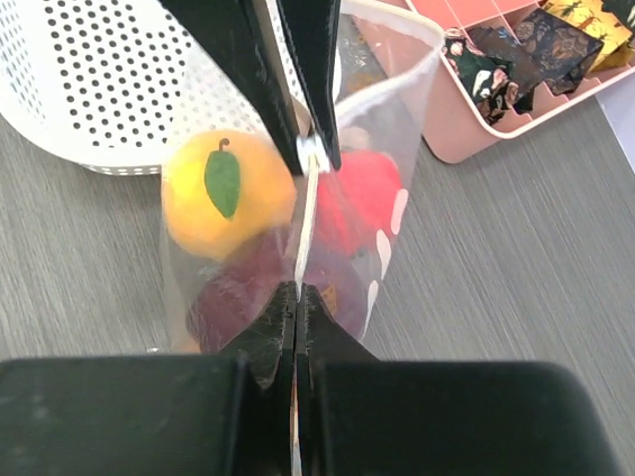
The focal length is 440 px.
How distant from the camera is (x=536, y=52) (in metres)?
0.45

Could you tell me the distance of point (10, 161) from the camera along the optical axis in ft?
1.06

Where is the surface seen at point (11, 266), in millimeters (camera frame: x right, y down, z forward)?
(-220, 21, 307)

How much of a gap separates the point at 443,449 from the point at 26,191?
0.37 meters

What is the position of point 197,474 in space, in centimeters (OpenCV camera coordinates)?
(-0.9, 1.7, 3.2)

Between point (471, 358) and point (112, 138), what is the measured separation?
0.37 meters

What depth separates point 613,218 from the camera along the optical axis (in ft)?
1.74

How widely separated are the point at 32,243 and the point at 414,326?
0.32 metres

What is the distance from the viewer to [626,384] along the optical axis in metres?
0.47

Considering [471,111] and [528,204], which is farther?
[528,204]

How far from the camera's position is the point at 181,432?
32mm

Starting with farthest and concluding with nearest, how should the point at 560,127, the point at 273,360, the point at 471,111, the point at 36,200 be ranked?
the point at 560,127
the point at 471,111
the point at 36,200
the point at 273,360

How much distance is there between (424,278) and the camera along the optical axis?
0.42 m

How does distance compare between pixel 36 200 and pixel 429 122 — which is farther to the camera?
pixel 429 122

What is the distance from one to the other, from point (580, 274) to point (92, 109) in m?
0.51

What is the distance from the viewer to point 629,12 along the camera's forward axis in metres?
0.48

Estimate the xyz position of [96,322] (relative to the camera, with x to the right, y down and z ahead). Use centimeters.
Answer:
(-16.3, 6.2, 31.7)

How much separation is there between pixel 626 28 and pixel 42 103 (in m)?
0.57

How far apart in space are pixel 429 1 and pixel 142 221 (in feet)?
1.15

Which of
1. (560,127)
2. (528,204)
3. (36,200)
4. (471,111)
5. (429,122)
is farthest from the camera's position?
(560,127)

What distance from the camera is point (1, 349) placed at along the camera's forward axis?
0.29m

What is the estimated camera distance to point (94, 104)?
35.1 centimetres

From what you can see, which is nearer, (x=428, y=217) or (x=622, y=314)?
(x=428, y=217)
